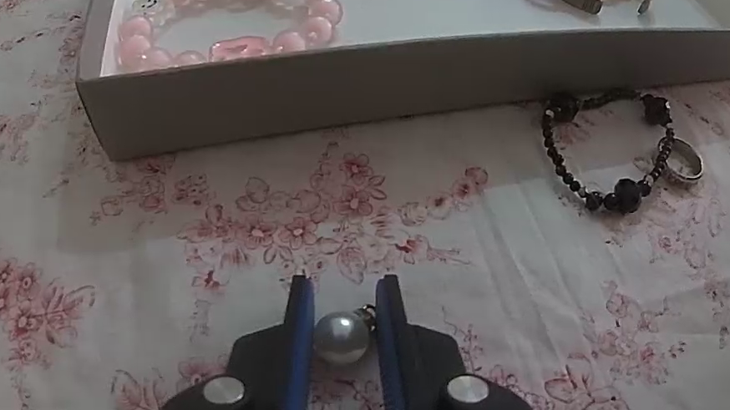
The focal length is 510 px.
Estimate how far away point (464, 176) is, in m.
0.158
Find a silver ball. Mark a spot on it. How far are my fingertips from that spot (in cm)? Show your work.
Where the fingertips would meet: pixel (344, 301), depth ~ 13.1 cm
Silver ball: pixel (339, 333), depth ~ 11.9 cm
Forward = object depth - fingertip depth = 11.9 - 13.1 = -1.2 cm
Right of the fingertips ~ -0.1 cm
Down from the fingertips ~ 0.5 cm
Straight-line distance = sqrt(forward**2 + right**2 + down**2) = sqrt((-1.2)**2 + (-0.1)**2 + 0.5**2) = 1.3 cm
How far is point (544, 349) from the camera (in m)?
0.122
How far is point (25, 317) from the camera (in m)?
0.119
